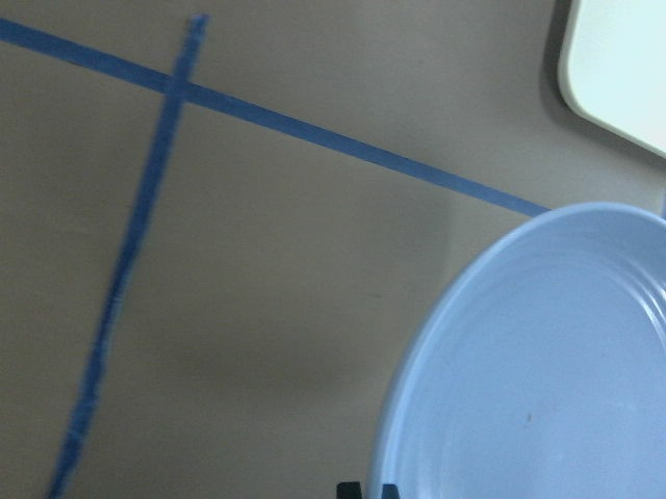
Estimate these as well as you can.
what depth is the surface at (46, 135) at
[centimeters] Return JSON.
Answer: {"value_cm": 22.3}
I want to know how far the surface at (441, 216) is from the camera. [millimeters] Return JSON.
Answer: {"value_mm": 314}
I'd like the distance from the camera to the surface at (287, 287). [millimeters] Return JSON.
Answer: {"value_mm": 276}
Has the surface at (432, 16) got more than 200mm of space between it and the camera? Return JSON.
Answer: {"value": true}
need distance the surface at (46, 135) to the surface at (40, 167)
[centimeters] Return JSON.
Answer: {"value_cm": 1.5}
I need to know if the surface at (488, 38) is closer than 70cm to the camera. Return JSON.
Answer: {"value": true}
